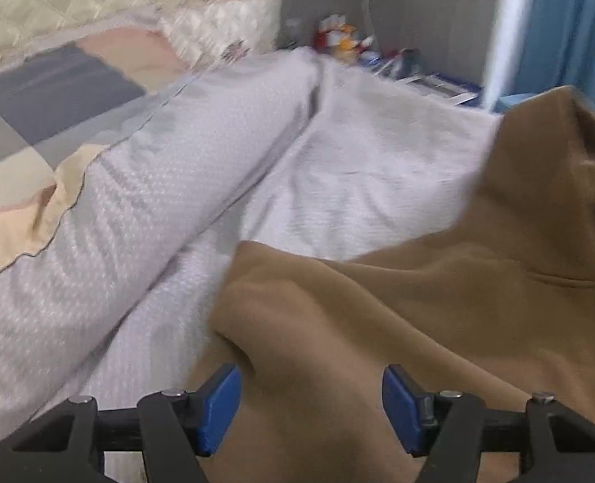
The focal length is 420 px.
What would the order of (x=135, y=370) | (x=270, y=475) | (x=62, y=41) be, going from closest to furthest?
(x=270, y=475) < (x=135, y=370) < (x=62, y=41)

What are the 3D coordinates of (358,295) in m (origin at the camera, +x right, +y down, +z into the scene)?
(0.038, 0.033, 0.261)

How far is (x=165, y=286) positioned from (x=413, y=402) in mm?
262

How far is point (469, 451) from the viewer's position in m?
0.070

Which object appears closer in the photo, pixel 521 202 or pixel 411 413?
pixel 411 413

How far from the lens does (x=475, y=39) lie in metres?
1.053

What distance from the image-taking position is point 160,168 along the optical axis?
1.036ft

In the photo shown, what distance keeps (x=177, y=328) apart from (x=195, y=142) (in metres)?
0.159

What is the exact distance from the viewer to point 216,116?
1.266 ft

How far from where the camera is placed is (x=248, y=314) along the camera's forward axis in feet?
0.790

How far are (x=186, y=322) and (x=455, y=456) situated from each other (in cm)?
25.6

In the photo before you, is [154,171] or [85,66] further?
[85,66]

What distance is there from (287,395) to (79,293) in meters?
0.146

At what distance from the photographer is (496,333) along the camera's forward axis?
11.27 inches

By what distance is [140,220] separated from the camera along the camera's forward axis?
0.289 meters

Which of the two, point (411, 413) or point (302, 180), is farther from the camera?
point (302, 180)

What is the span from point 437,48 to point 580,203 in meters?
1.005

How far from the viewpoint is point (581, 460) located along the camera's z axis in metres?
0.058

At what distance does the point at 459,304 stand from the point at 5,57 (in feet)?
2.177

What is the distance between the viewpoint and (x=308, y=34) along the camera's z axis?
1.047 m

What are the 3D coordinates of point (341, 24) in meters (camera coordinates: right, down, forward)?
(0.119, -0.623, 1.094)

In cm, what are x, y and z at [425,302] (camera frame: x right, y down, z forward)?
(9.0, 4.2, 28.8)

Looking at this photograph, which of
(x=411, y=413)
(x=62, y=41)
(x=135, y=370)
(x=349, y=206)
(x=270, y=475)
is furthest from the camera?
(x=62, y=41)
